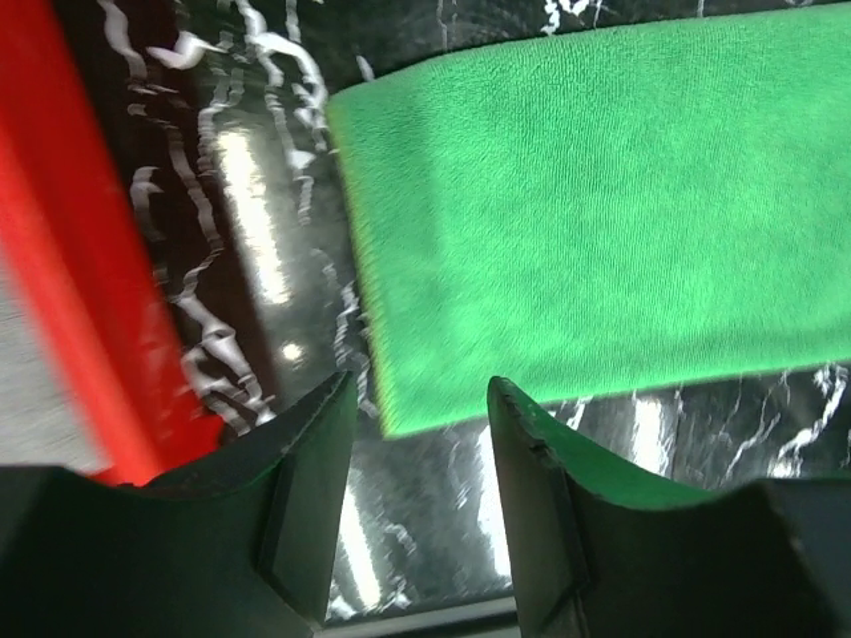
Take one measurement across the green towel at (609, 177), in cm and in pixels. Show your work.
Real size ≈ 14.2 cm
Edges: (585, 34), (645, 386)
Size in pixels = √((645 − 585)² + (386 − 34)²) = 357 px
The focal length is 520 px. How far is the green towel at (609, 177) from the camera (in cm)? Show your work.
Distance = focal length × real size / size in pixels = 520 × 14.2 / 357 = 20.7 cm
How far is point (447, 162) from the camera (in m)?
0.187
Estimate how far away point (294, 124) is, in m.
0.186
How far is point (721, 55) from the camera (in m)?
0.180
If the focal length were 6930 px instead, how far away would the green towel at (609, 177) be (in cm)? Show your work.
Distance = focal length × real size / size in pixels = 6930 × 14.2 / 357 = 275.6 cm
